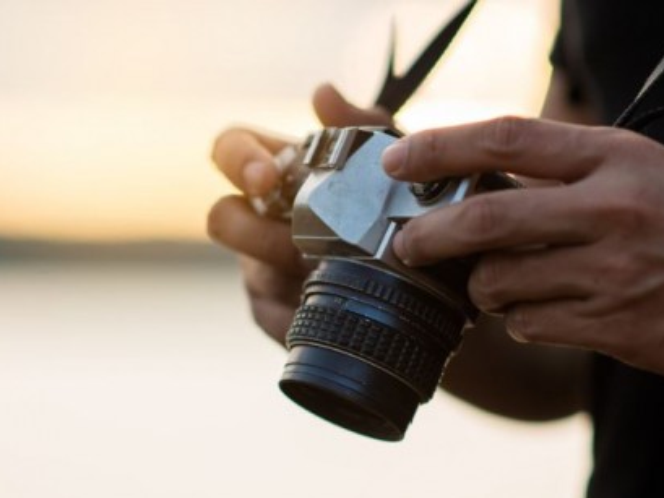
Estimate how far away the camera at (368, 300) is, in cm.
110.1
